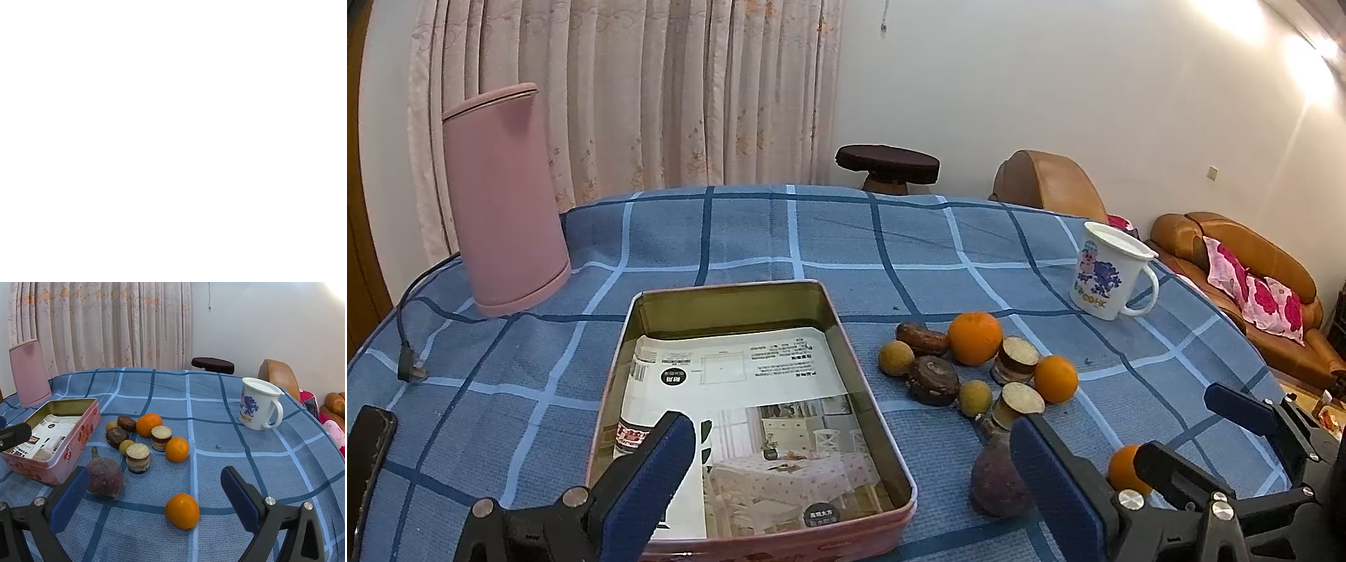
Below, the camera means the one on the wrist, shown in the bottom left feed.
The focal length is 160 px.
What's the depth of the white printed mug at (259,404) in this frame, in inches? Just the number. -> 11.3
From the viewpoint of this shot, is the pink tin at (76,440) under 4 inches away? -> no
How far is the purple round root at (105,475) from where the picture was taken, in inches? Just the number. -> 6.0
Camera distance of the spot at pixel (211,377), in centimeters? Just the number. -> 45.6
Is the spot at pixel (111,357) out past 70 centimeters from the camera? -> yes
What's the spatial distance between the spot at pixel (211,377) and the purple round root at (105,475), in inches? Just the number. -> 16.0
